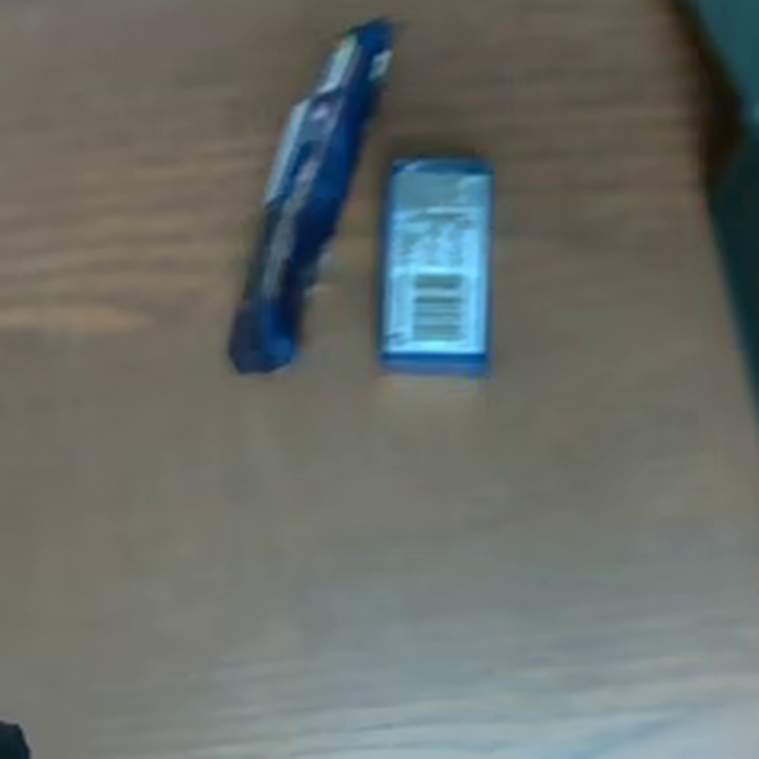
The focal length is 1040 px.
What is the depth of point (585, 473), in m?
0.393
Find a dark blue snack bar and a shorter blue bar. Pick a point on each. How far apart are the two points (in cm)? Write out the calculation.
Dark blue snack bar: pixel (310, 192), depth ≈ 38.1 cm
Shorter blue bar: pixel (435, 256), depth ≈ 38.0 cm
Gap in the image plane ≈ 5.2 cm
Depth gap = 38.1 - 38.0 = 0.1 cm
Straight-line distance = sqrt(gap in the image plane^2 + depth gap^2) = sqrt(5.2^2 + 0.1^2) = 5.2 cm
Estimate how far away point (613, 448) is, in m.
0.394
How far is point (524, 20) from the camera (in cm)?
42.0
